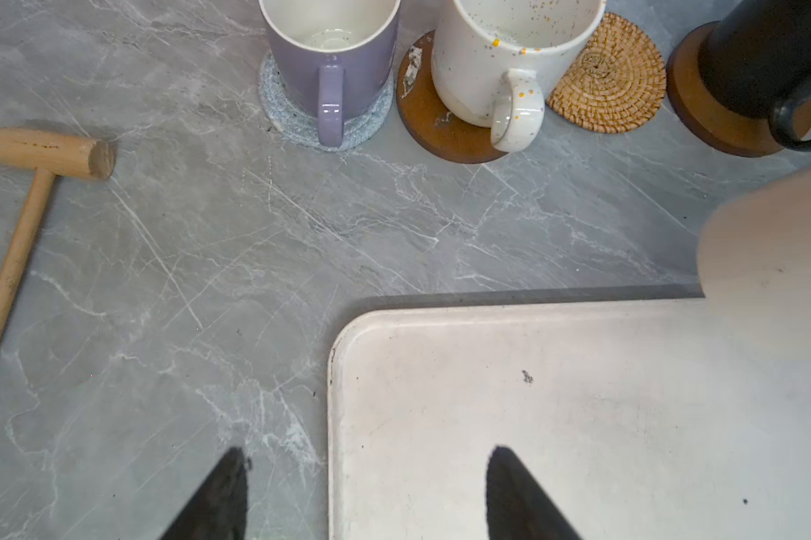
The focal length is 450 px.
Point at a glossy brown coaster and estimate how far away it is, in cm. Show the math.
Position in the image: (430, 126)
Edges: (404, 54), (469, 164)
Span in pixels = √((469 − 404)² + (164 − 54)²) = 128 px
Real span ≈ 9.6 cm
Distance = focal length × real span / span in pixels = 450 × 9.6 / 128 = 33.8 cm
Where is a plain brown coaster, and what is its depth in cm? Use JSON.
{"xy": [714, 126], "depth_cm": 33.9}
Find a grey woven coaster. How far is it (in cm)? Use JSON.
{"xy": [290, 120], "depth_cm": 33.9}
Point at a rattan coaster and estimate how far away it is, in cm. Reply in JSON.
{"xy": [611, 74], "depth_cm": 35.8}
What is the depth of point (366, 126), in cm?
33.9
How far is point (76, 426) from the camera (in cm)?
28.1
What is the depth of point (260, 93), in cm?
34.7
